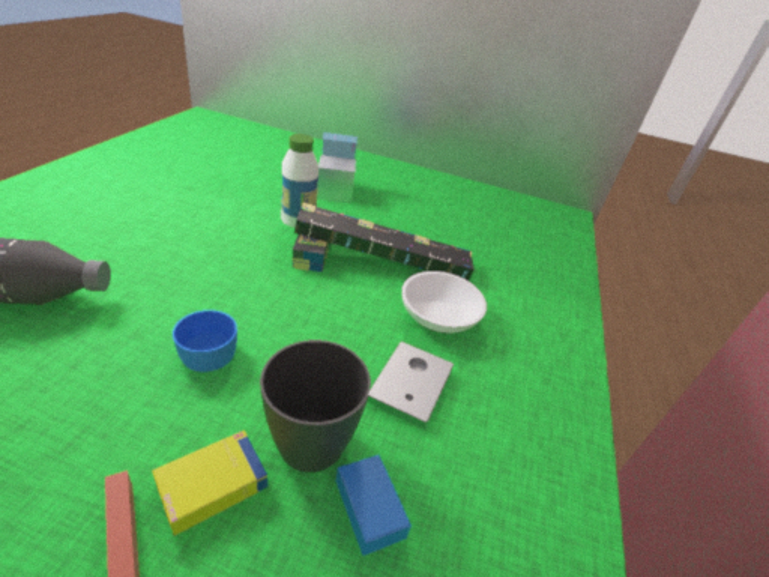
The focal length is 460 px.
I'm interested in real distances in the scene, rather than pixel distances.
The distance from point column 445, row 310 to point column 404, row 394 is 5.6 inches.
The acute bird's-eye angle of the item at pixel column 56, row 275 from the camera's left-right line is 5°.
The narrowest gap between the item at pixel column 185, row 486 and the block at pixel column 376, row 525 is 1.9 inches.
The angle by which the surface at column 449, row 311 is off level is 1°.
